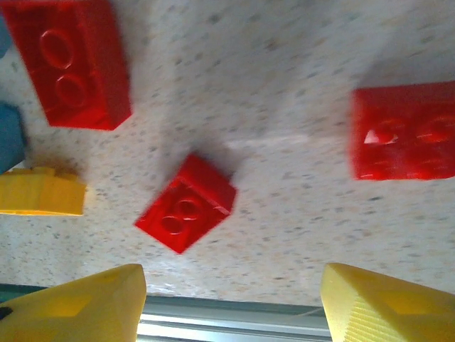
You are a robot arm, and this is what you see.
1. To open up the sideways distance to the blue brick at <11, 133>, should the arm shift right or left as seen by the wrist camera?
Options: right | left
right
2. Would it be accurate to say the red lego at <67, 39> is farther from the camera than the blue brick at <11, 133>?
Options: no | yes
no
